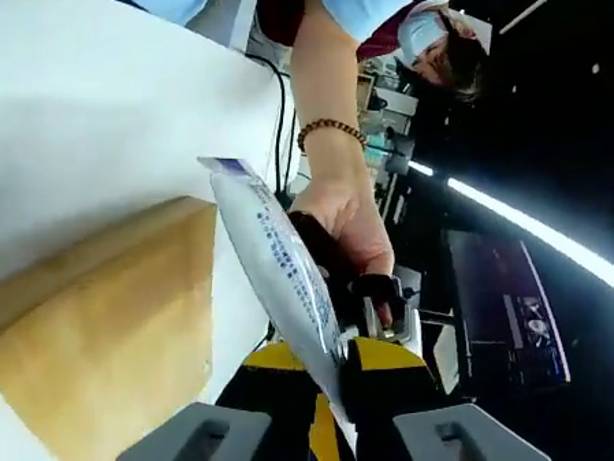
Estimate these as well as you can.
1. From this vantage point, how far off is the surface at <510, 175>?
A. 12042mm B. 2773mm C. 5779mm D. 25092mm
B.
2. Please estimate how far the surface at <380, 151> lies from the surface at <510, 175>.
A. 7078mm B. 1839mm C. 3608mm
B.
3. Which is the more distant of the surface at <380, 151> and the surface at <144, 303>?
A. the surface at <380, 151> B. the surface at <144, 303>
A.
4. Taking depth into account, what's the distance between the surface at <229, 200> and the surface at <223, 275>?
A. 76mm B. 301mm C. 152mm
B.
5. Estimate how far the surface at <144, 303> lies from the surface at <279, 353> in the physical scene.
A. 63mm B. 187mm C. 109mm
C.
6. Which is at less depth: the surface at <279, 353> or the surface at <536, 390>?
A. the surface at <536, 390> B. the surface at <279, 353>
B.
7. Is the surface at <223, 275> further away from the camera than the surface at <229, 200>?
A. No B. Yes
B.
